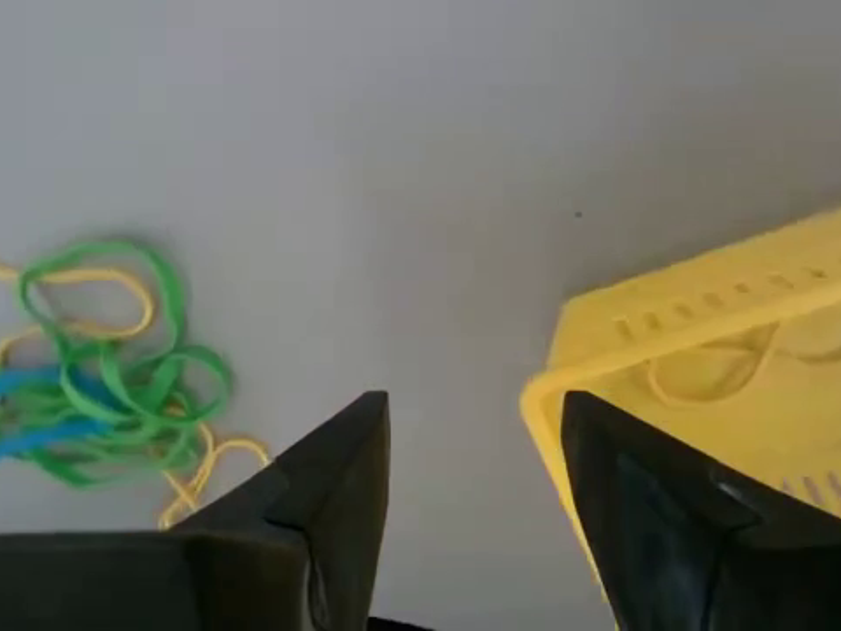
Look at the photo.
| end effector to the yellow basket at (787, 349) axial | 6.0 cm |
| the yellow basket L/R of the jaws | right |
